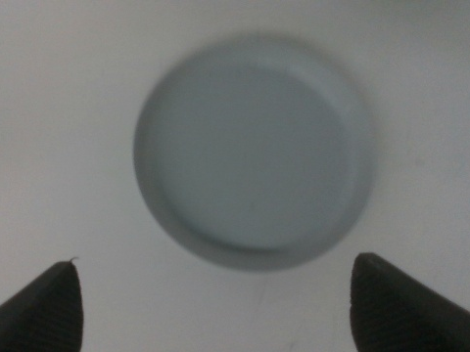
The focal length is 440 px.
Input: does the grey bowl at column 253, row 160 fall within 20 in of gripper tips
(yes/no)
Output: Yes
